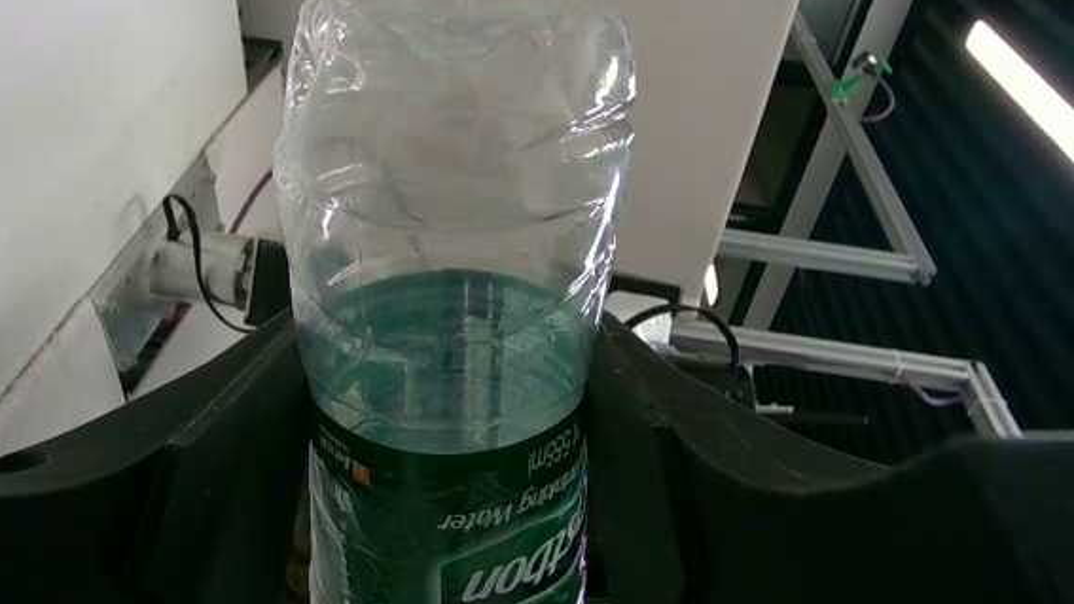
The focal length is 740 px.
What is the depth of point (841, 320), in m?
3.71
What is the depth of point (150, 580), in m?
0.07
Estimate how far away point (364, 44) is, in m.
0.10
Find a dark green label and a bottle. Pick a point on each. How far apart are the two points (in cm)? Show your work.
Dark green label: at (449, 568), depth: about 11.2 cm
Bottle: at (457, 141), depth: about 10.1 cm
Difference in the image plane: about 6.3 cm
Depth difference = 11.2 - 10.1 = 1.1 cm
Total distance = sqrt(difference in the image plane^2 + depth difference^2) = sqrt(6.3^2 + 1.1^2) = 6.4 cm
